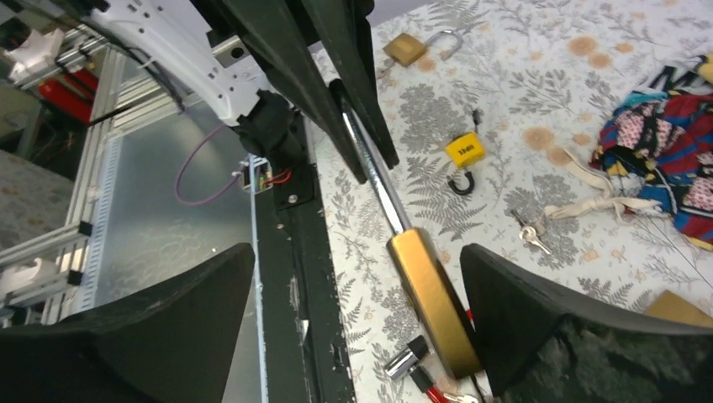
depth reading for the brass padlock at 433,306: 105 mm
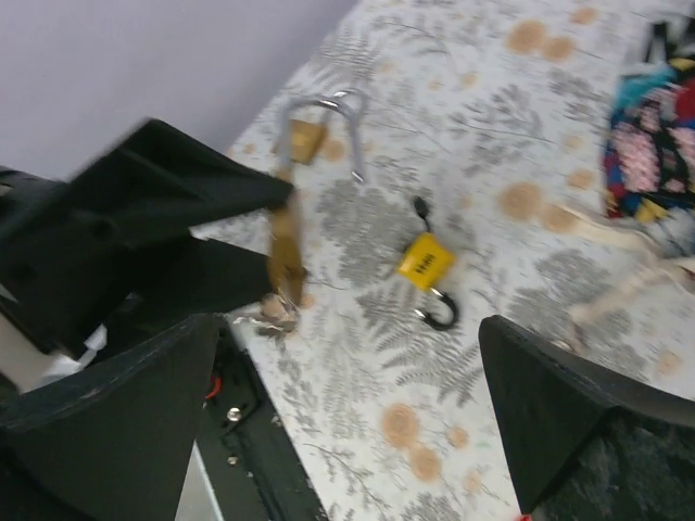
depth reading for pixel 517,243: 426 mm
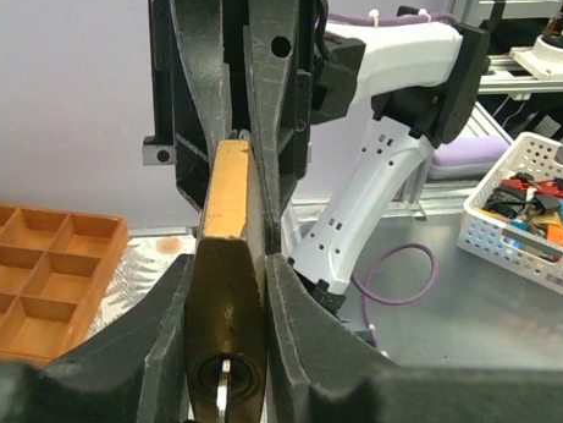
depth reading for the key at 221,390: 108 mm
